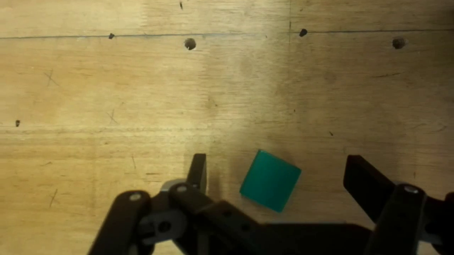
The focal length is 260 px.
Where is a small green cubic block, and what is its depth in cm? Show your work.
Location: (270, 181)
Edge pixels: (259, 204), (281, 158)
Span in the image = √((281 − 259)² + (204 − 158)²) = 51 px
Real span ≈ 3.5 cm
Distance from the camera = focal length × real span / span in the image = 260 × 3.5 / 51 = 17.8 cm
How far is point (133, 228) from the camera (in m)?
0.090
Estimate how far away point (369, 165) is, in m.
0.140
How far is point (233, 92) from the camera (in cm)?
20.8
